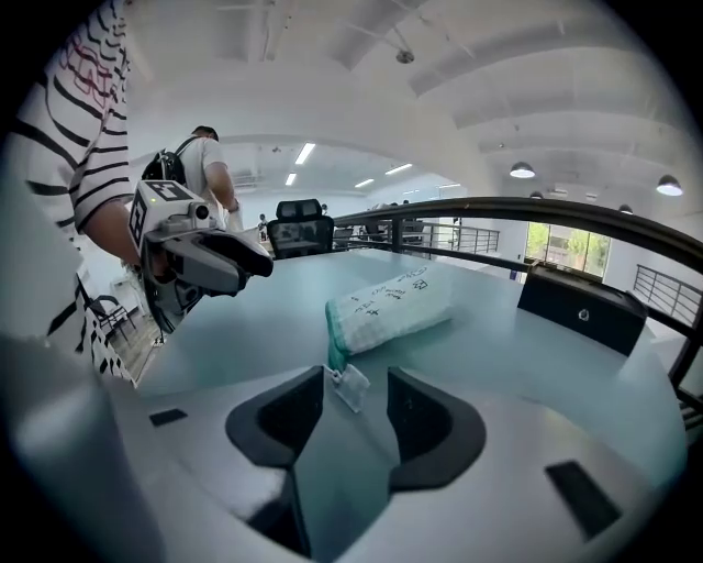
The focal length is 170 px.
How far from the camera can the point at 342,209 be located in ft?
17.37

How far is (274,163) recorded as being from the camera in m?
3.63

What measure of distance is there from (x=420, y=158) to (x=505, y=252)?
4567 millimetres

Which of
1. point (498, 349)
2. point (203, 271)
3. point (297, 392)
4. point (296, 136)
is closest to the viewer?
point (297, 392)

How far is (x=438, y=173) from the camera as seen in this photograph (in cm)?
288.4

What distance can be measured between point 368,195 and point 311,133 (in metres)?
3.82

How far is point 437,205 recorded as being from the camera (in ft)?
2.14

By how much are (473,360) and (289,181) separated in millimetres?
5869

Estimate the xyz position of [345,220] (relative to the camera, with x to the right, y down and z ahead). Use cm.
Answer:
(-8.3, -59.0, 146.3)

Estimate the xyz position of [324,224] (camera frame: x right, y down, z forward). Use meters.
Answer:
(-0.241, -0.483, 1.283)

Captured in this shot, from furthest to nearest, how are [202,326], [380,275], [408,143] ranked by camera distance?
[408,143], [380,275], [202,326]

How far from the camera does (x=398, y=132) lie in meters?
2.23

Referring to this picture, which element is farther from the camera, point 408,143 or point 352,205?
point 352,205

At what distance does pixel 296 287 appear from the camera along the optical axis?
40.2 centimetres

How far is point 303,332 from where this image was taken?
22.8 centimetres

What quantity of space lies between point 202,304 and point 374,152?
3048 mm

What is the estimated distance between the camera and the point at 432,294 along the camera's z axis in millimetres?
190

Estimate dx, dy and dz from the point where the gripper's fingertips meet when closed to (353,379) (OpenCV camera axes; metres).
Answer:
(0.006, 0.029, 0.026)

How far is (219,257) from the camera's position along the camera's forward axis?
12.5cm

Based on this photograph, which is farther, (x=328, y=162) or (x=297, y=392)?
(x=328, y=162)

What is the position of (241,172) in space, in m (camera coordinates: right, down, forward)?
(-3.238, -3.220, 3.650)

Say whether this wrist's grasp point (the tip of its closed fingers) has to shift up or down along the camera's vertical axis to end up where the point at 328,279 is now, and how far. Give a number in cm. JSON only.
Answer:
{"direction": "up", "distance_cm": 6.6}

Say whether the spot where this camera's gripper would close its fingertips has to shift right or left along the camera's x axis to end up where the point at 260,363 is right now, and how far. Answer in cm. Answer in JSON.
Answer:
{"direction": "left", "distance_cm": 10.2}

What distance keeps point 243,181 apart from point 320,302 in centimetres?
582.8

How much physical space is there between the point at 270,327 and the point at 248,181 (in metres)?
5.83

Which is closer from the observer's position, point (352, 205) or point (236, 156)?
point (236, 156)

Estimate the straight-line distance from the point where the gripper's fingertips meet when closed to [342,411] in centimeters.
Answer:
5.7
